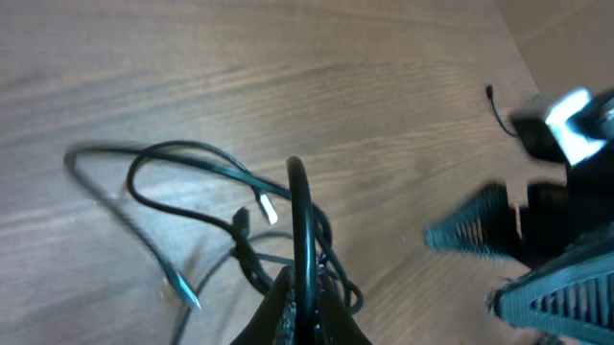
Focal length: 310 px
camera proximity the spot at column 147, row 314 vs the spot at column 387, row 326 = the spot at column 147, row 314
the spot at column 362, row 184 camera range = 40.4 cm
the spot at column 387, row 326–the spot at column 362, row 184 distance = 17.0 cm
true distance the spot at column 41, row 191 to the spot at column 147, row 314 = 12.9 cm
depth of the spot at column 335, row 228 = 36.4 cm
